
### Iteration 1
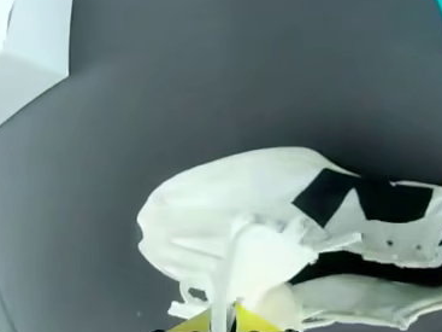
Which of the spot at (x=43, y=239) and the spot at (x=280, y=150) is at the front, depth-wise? spot at (x=280, y=150)

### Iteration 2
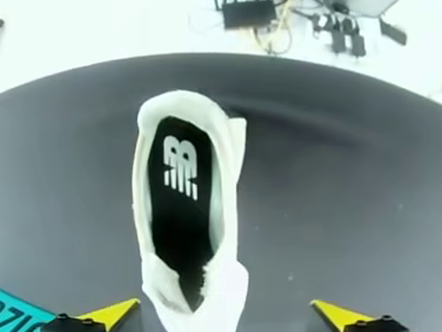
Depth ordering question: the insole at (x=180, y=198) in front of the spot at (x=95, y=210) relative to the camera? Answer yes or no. Yes
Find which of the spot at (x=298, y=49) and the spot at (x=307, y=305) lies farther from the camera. spot at (x=298, y=49)
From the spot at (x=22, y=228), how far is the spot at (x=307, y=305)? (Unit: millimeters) 447
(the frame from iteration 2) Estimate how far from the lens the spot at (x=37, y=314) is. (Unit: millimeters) 310

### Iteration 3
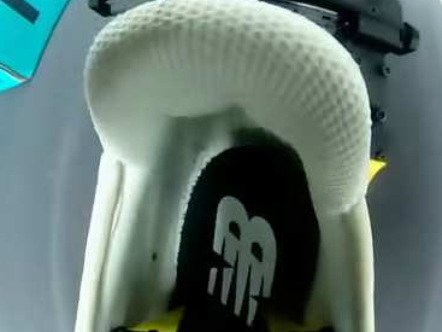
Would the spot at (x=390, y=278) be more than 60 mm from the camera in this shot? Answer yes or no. Yes
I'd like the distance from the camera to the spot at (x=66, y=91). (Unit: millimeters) 167
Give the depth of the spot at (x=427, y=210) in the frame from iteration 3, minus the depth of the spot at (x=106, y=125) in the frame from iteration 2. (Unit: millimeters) -160
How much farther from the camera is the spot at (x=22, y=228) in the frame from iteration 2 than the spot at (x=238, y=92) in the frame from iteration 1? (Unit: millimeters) 104
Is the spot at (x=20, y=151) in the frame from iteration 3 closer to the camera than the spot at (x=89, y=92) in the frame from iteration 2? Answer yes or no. Yes
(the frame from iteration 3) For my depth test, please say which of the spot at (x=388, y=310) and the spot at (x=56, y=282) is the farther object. spot at (x=56, y=282)
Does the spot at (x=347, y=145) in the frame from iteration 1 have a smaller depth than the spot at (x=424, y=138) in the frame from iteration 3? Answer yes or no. No
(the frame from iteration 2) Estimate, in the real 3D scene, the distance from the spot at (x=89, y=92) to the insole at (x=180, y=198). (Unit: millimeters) 184
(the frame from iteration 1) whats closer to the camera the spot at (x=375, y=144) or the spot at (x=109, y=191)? spot at (x=375, y=144)
